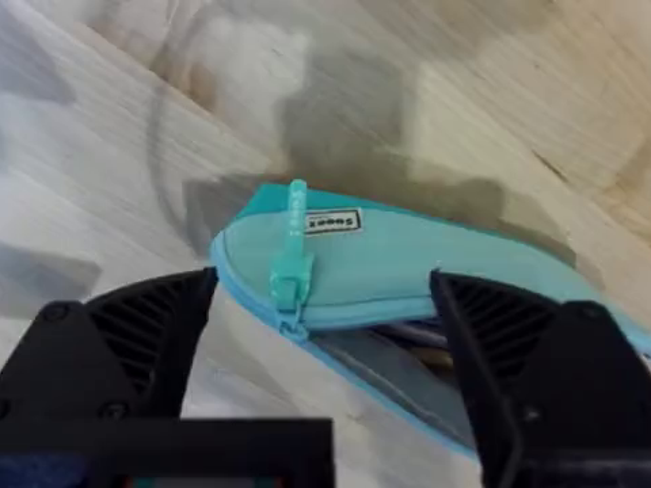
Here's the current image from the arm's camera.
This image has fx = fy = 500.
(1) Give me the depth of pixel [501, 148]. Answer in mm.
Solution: 280 mm.
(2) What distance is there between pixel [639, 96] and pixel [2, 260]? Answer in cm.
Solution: 37.8 cm.
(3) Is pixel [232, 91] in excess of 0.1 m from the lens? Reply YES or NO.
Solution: YES.
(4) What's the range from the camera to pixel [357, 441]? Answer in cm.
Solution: 36.0 cm.
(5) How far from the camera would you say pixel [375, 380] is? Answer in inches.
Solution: 8.9 in.
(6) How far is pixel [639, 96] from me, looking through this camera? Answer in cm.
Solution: 27.1 cm.
